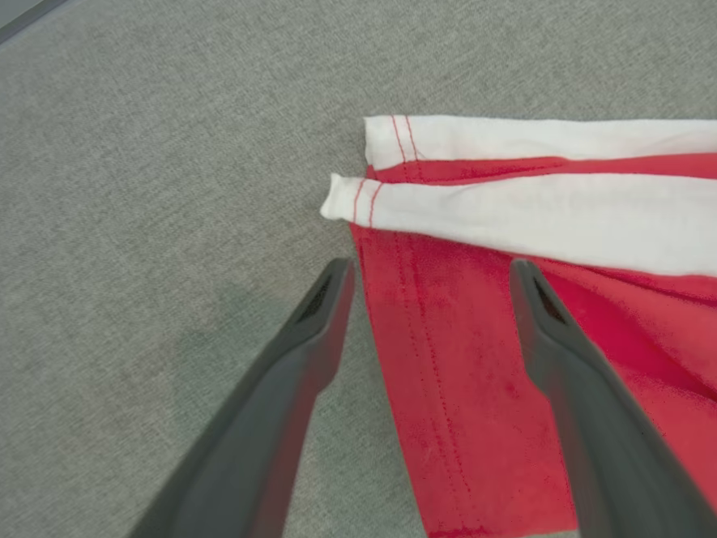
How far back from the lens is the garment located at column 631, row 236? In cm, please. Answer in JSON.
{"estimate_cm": 14.2}
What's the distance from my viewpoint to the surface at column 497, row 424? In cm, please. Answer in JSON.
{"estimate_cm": 15.1}
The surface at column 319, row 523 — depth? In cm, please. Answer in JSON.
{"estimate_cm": 16.6}
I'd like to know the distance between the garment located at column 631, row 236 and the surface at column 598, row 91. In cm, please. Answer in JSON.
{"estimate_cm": 7.2}
